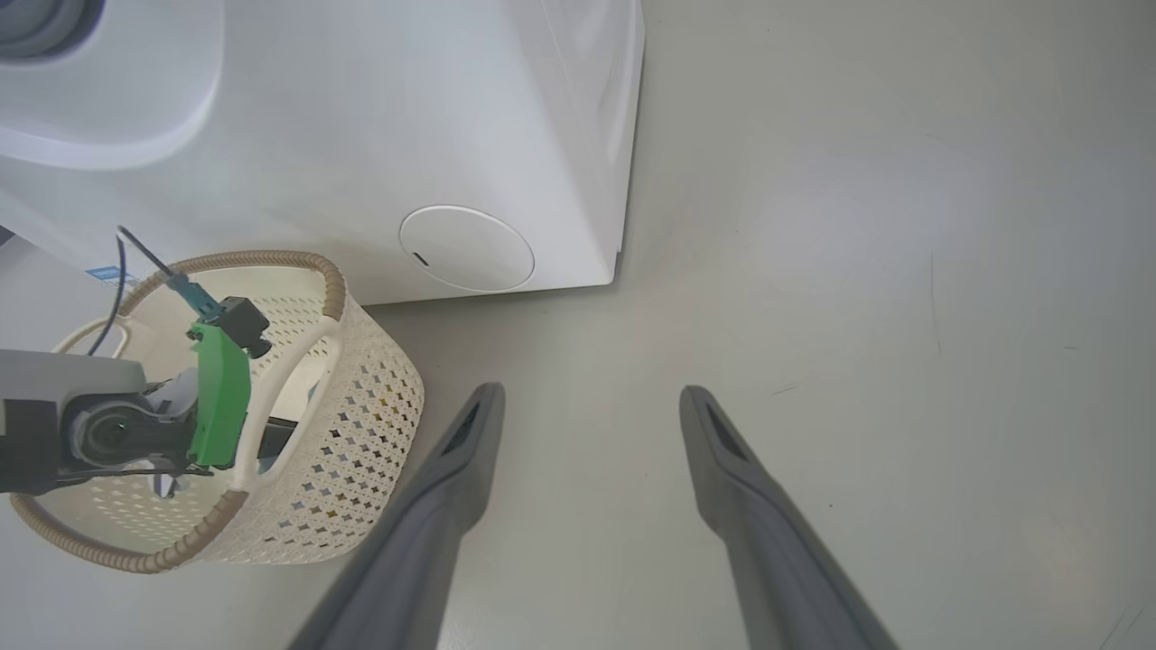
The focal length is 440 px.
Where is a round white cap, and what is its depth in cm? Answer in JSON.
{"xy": [466, 248], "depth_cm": 36.4}
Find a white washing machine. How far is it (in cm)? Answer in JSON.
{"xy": [360, 136], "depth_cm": 27.2}
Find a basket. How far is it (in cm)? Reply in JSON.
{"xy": [360, 407], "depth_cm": 31.6}
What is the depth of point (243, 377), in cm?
28.0
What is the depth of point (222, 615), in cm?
37.8
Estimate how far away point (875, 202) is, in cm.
36.6
